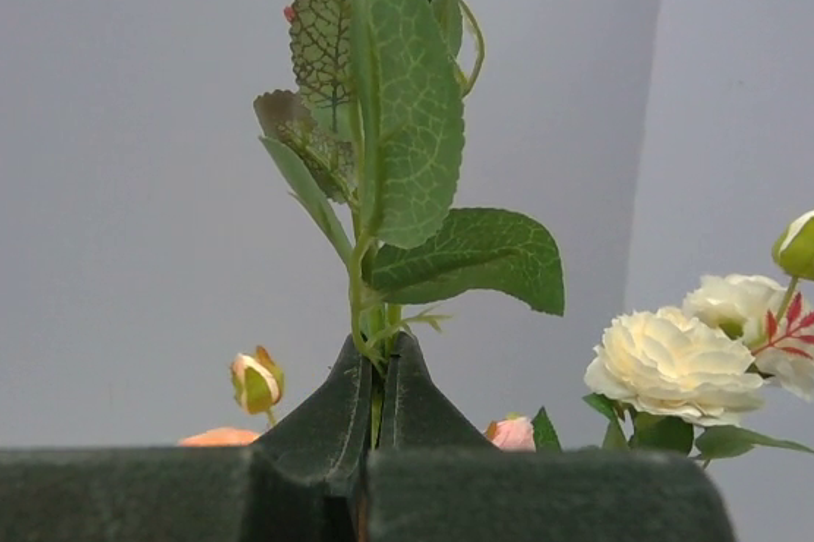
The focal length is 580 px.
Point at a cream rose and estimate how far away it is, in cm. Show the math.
Location: (661, 362)
Edges: (604, 337), (762, 402)
Size in pixels = √((762 - 604)² + (402 - 337)²) = 171 px
True size ≈ 7.2 cm
Distance from the camera = focal length × true size / size in pixels = 580 × 7.2 / 171 = 24.4 cm
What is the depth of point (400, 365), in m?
0.119
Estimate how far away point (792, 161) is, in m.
0.438
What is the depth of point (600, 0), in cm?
56.9
